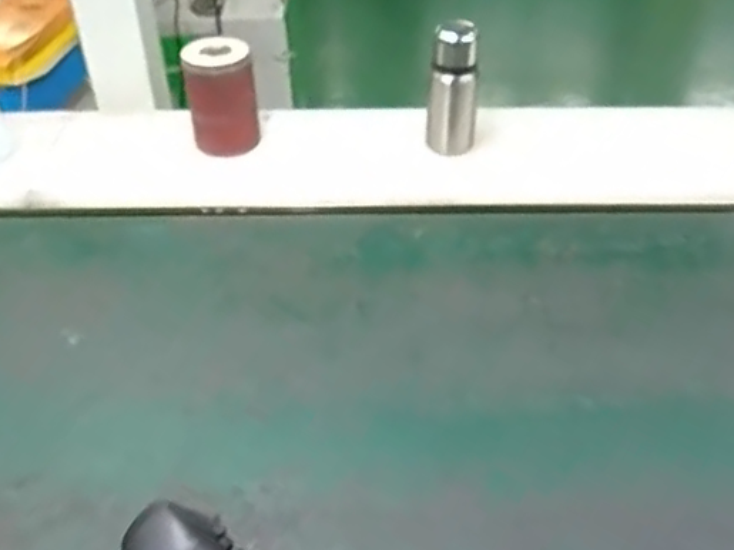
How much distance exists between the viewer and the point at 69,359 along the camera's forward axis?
945 millimetres

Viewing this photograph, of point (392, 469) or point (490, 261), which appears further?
point (490, 261)

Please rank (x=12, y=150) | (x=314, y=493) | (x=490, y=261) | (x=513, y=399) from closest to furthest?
(x=314, y=493), (x=513, y=399), (x=490, y=261), (x=12, y=150)

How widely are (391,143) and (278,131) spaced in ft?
0.588

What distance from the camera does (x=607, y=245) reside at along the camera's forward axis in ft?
3.784

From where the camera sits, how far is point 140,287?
41.67 inches

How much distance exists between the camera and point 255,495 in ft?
2.661

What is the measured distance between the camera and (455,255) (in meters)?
1.111

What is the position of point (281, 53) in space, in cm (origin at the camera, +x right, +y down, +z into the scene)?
(-22.2, -57.5, 209.0)

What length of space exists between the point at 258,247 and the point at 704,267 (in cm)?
62.0

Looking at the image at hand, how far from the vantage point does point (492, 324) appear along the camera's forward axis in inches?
39.91

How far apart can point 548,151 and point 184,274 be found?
0.582 metres

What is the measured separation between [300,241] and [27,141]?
48.3 cm

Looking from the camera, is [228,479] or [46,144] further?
[46,144]

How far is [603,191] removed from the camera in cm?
122.0

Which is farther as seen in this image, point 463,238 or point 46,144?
point 46,144

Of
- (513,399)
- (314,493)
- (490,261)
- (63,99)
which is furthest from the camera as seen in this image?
(63,99)

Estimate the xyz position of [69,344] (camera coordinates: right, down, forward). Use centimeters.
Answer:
(-36.1, 8.4, 96.8)

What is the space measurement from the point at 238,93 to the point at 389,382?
21.38 inches

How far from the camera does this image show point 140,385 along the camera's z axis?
35.99 inches

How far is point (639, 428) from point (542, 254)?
0.327 m

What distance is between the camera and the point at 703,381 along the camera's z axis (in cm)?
93.9

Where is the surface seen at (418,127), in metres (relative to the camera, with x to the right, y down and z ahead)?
(0.082, -0.235, 1.283)
